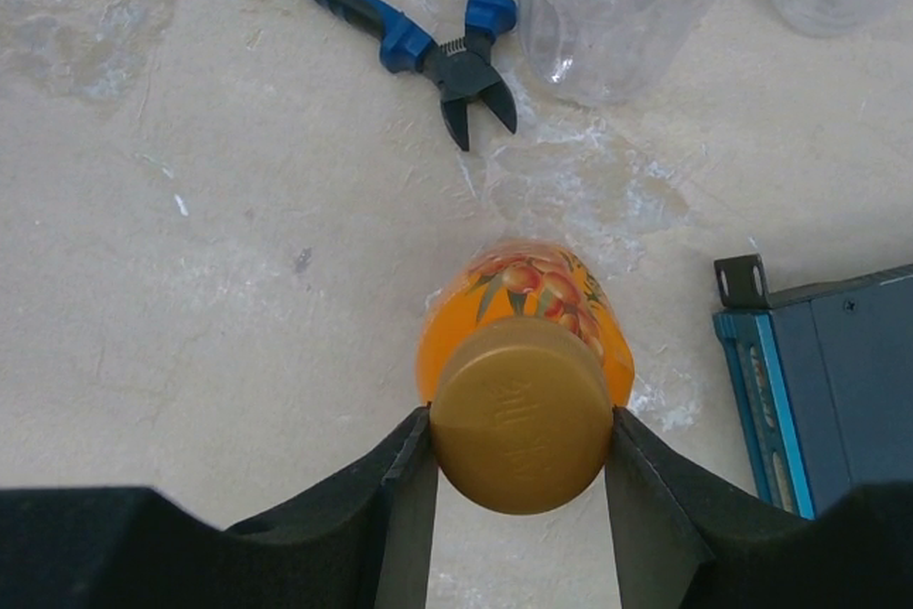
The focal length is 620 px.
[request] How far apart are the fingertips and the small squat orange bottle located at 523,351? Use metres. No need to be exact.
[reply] 0.03 m
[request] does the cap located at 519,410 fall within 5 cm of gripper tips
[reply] yes
